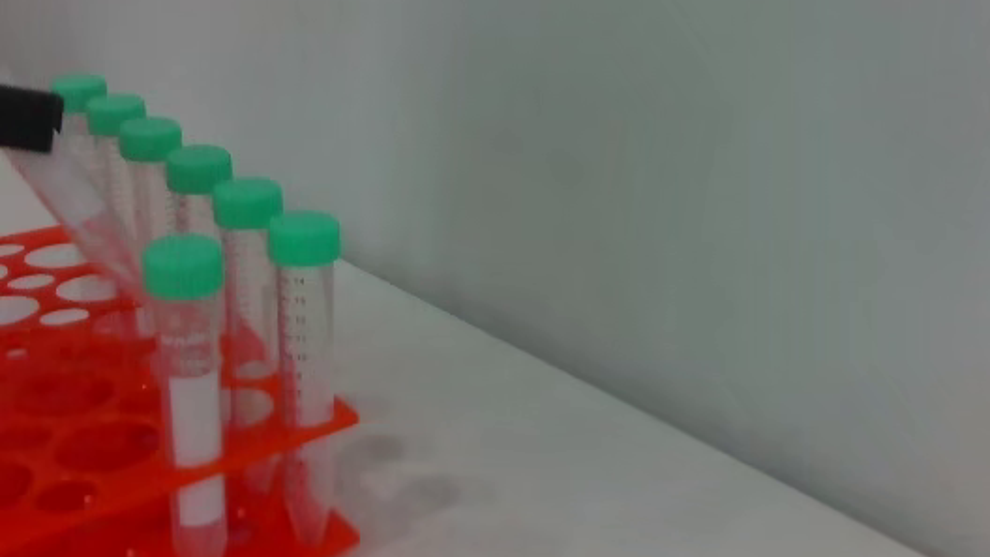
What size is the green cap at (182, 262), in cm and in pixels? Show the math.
Real size ≈ 1.9 cm
Endpoints: (182, 235), (182, 299)
Size in the image = 299 - 235 = 64 px
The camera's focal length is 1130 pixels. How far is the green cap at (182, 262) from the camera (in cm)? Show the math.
Depth = focal length × real size / size in the image = 1130 × 1.9 / 64 = 33.5 cm
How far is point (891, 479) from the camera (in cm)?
43.3
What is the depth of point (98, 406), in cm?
38.5
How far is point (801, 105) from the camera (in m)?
0.412
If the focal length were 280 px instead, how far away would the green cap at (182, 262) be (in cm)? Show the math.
Depth = focal length × real size / size in the image = 280 × 1.9 / 64 = 8.3 cm
